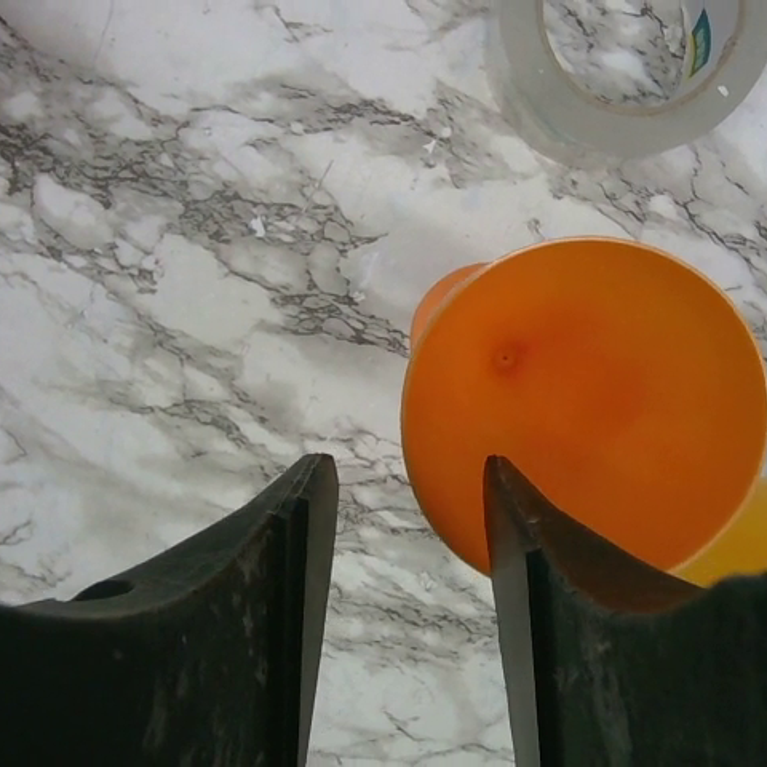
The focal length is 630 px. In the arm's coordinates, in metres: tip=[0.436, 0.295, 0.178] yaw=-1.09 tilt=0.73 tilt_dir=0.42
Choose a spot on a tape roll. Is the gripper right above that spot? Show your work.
Tape roll: pixel (566, 123)
Where the gripper would land: (406, 470)
Gap right in the picture ≈ 0.064 m
Gap up in the picture ≈ 0.106 m
Picture right, in the arm's axes = (cos(yaw), sin(yaw)) = (cos(-1.09), sin(-1.09)) = (0.462, -0.887)
Picture up, in the arm's axes = (-sin(yaw), cos(yaw)) = (0.887, 0.462)
Move = gap right × picture right + gap up × picture up = 0.064 × (0.462, -0.887) + 0.106 × (0.887, 0.462) = (0.124, -0.008) m
Target = tip + move = (0.436, 0.295) + (0.124, -0.008) = (0.560, 0.287) m
Length of the move = √(0.124² + (-0.008)²) = 0.124 m
Lined up (within 0.02 m)? 0.124 ≥ 0.02, so no
